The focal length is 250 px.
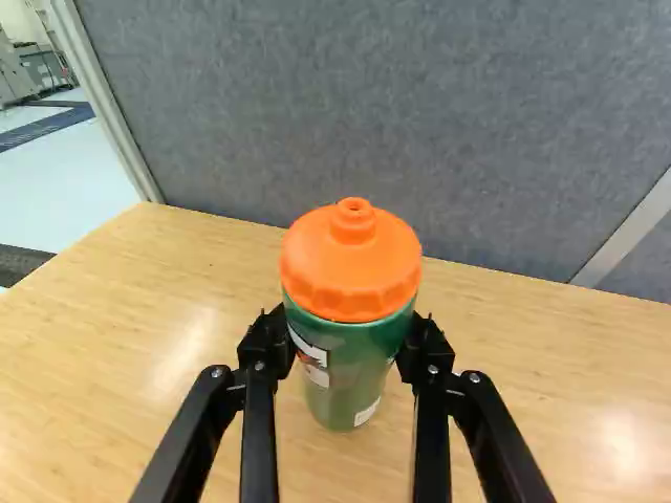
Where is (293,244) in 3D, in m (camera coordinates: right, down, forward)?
(-0.025, -0.008, 0.118)

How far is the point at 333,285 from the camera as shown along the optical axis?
10.6 cm

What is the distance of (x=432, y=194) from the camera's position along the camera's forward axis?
40.0 centimetres

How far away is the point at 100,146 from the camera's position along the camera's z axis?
2.627m

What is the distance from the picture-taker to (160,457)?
0.277 ft

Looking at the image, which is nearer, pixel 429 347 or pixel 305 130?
pixel 429 347

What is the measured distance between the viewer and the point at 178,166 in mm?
487

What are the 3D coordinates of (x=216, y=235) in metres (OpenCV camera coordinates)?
(-0.243, -0.051, 0.472)

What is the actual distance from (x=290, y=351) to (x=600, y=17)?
42.1cm

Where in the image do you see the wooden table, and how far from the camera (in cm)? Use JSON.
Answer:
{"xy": [158, 315], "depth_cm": 34.3}

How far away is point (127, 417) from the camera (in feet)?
0.840

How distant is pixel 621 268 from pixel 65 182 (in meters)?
3.360

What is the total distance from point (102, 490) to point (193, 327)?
0.171 m

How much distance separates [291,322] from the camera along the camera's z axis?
13.2 centimetres

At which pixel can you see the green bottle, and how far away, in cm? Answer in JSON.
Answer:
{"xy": [353, 362], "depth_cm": 13.7}

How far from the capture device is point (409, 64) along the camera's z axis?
0.298 m

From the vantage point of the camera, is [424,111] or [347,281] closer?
[347,281]

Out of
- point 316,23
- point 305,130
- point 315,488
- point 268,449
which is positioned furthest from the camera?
point 305,130

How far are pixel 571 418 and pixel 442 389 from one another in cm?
27.7
